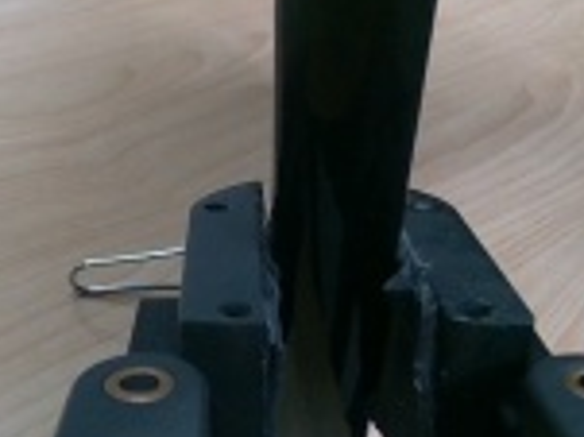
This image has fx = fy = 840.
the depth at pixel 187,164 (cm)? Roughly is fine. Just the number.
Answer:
35
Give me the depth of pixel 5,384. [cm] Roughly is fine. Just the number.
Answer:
25
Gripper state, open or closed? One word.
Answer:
Open
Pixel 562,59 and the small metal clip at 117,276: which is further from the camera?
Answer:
pixel 562,59
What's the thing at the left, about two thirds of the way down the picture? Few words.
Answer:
Bent shiny wire loop, like a paper clip
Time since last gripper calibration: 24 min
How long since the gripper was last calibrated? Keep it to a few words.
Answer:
24 min
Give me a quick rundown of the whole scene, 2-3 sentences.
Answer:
A glossy dark cylinder stands upright between two black gripper jaws that come in from the bottom of the frame. A bent loop of shiny wire, like a paper clip, sticks out to the left of the left jaw. Everything is over a light wood-grain surface, and the image is a bit blurry.
